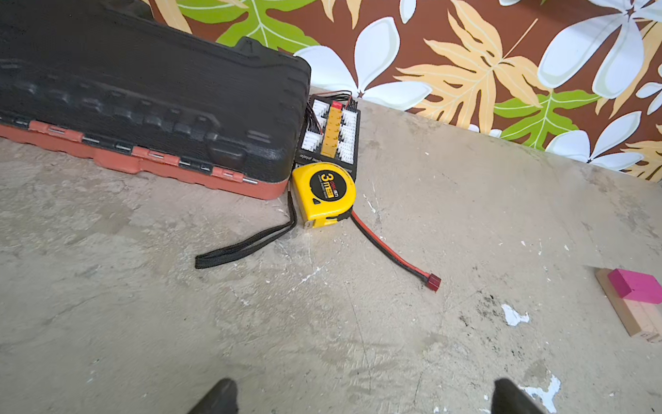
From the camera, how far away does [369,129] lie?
1.473 feet

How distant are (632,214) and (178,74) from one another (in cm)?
68.4

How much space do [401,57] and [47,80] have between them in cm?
41.6

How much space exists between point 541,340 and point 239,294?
27.2 centimetres

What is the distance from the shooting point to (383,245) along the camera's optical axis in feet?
1.005

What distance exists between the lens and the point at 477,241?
0.353 metres

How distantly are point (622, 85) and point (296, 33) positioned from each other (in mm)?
558

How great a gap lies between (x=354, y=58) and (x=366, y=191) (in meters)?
0.245

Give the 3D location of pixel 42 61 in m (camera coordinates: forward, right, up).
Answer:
(0.268, -0.211, 0.101)

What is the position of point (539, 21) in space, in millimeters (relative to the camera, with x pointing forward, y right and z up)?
(459, 311, 258)

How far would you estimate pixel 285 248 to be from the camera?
0.930 feet

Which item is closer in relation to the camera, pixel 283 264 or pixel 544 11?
pixel 283 264

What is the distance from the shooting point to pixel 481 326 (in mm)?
280

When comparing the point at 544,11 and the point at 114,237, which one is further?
the point at 544,11

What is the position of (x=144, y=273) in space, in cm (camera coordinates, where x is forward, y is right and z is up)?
(24.2, -12.8, -4.4)

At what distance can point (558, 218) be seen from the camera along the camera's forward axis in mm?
429

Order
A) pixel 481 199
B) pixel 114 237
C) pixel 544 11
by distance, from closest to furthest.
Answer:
pixel 114 237 < pixel 481 199 < pixel 544 11

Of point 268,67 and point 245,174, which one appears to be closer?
point 245,174

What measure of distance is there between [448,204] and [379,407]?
237 mm

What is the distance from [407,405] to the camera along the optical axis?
22.2cm

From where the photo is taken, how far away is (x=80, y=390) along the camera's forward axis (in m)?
0.190

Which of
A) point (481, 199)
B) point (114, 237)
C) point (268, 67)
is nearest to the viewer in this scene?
point (114, 237)

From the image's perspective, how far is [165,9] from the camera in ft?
1.529
